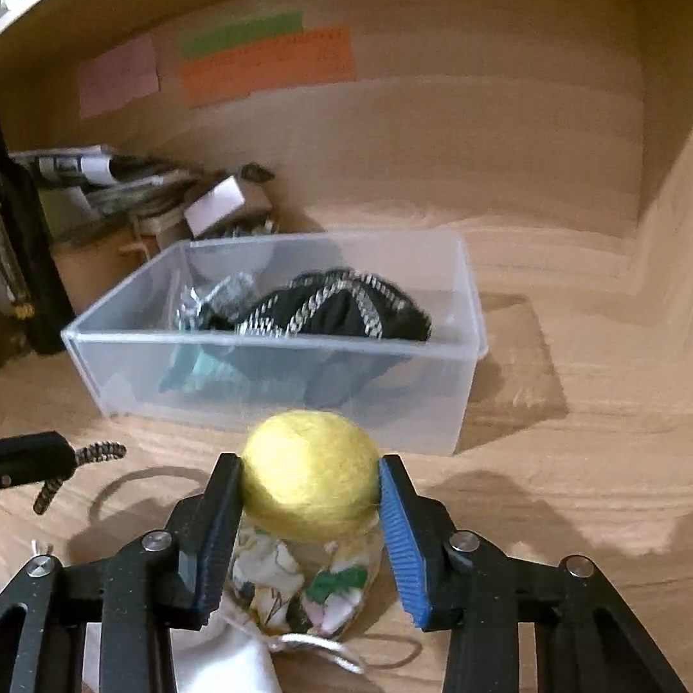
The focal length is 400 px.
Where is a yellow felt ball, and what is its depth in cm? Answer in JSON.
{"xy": [308, 485], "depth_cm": 10.8}
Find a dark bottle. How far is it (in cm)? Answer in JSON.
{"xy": [12, 218], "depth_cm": 28.6}
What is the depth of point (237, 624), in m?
0.127
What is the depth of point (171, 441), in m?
0.249
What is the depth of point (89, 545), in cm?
18.6
